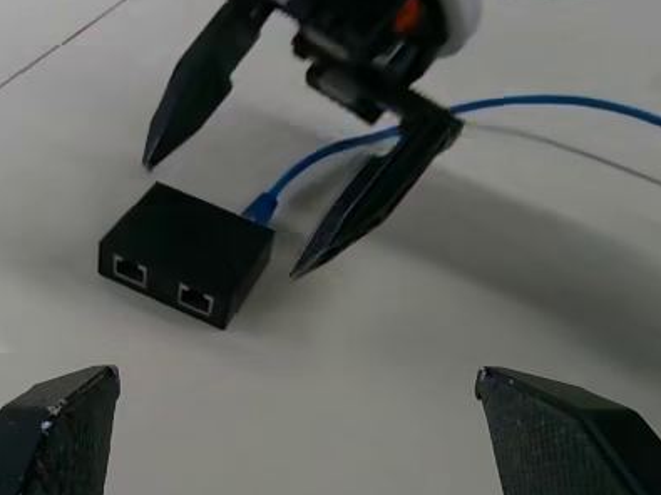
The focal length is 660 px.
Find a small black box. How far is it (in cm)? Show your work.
Location: (178, 248)
Edge pixels: (119, 222), (253, 282)
Span in pixels = √((253 − 119)² + (282 − 222)²) = 147 px
Physical span ≈ 5.8 cm
Distance from the camera = focal length × physical span ÷ span in pixels = 660 × 5.8 ÷ 147 = 26.0 cm
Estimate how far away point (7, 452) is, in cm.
6.9
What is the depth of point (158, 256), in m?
0.253
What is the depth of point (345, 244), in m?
0.249
